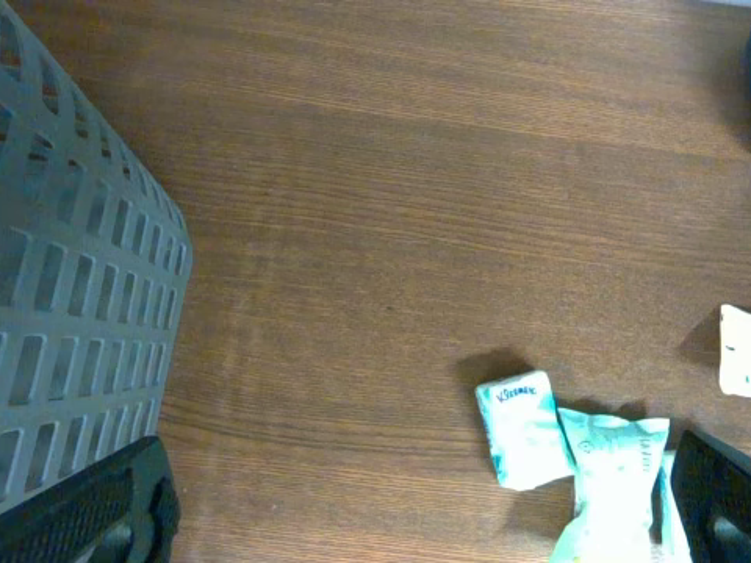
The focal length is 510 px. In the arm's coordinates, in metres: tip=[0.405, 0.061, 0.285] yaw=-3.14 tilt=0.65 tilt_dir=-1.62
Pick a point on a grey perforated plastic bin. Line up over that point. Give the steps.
Grey perforated plastic bin: pixel (57, 247)
Going straight down, the gripper lands at: (408, 401)
Gap right in the picture ≈ -0.152 m
Gap up in the picture ≈ 0.068 m
Picture right, in the arm's axes = (cos(yaw), sin(yaw)) = (cos(-3.14), sin(-3.14)) = (-1.000, -0.002)
Picture up, in the arm's axes = (-sin(yaw), cos(yaw)) = (0.002, -1.000)
Move = gap right · picture right + gap up · picture up = -0.152 · (-1.000, -0.002) + 0.068 · (0.002, -1.000) = (0.152, -0.068) m
Target = tip + move = (0.405, 0.061) + (0.152, -0.068) = (0.557, -0.007) m
Distance to move = √(0.152² + (-0.068)²) = 0.167 m
Lined up already (within 0.02 m)? 0.167 ≥ 0.02, so no
